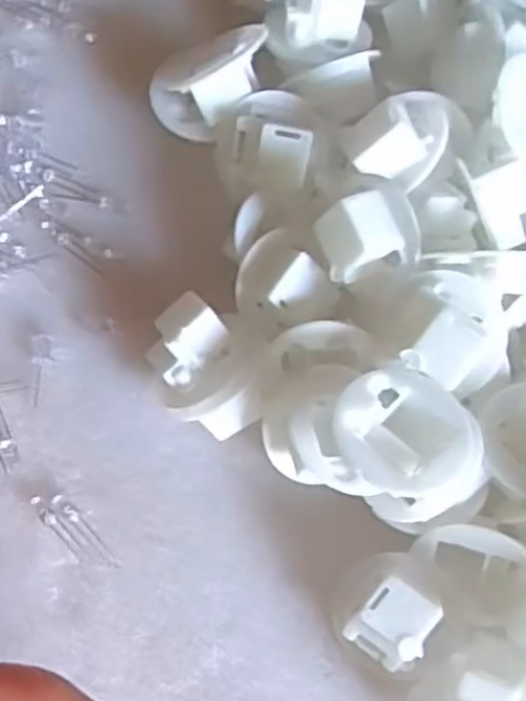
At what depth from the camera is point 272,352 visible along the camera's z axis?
0.213 meters

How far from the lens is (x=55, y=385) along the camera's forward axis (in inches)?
9.04

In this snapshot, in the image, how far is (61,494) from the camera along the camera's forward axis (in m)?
0.213

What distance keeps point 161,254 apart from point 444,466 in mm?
111

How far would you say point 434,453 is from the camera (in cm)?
18.5

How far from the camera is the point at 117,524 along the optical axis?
0.699 ft

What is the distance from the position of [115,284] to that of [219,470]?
66mm

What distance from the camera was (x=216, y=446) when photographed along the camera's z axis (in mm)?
224

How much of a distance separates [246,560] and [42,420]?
72 millimetres

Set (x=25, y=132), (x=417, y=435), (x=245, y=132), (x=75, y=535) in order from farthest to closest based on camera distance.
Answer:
(x=25, y=132), (x=245, y=132), (x=75, y=535), (x=417, y=435)

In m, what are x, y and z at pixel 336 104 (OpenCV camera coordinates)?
(0.022, -0.072, 0.253)

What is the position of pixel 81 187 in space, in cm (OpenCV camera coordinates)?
(-5.8, -5.0, 25.5)

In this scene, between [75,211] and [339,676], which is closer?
[339,676]

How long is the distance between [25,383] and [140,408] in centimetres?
3.5

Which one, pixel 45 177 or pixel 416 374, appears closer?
pixel 416 374

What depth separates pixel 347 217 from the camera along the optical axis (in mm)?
204

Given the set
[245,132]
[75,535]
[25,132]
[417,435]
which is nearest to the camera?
[417,435]

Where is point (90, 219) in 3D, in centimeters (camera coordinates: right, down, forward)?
(-5.4, -4.0, 25.1)

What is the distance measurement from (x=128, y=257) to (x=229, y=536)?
9.2 centimetres

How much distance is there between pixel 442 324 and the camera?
19.4 cm

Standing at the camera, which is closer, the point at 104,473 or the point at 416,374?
the point at 416,374

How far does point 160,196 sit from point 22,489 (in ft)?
0.329

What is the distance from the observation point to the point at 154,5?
28.6cm
